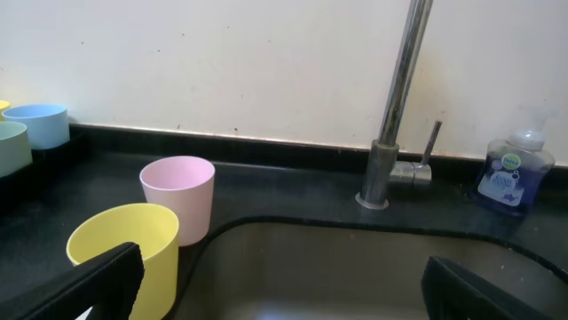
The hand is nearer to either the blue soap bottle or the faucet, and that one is the faucet.
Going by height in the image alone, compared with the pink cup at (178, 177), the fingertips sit lower.
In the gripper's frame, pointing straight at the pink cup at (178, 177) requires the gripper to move down.
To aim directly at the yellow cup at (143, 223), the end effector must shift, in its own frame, down.
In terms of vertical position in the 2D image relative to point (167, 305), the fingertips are further up.
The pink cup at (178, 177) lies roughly 0.265 meters from the fingertips.
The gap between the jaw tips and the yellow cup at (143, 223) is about 0.206 meters.
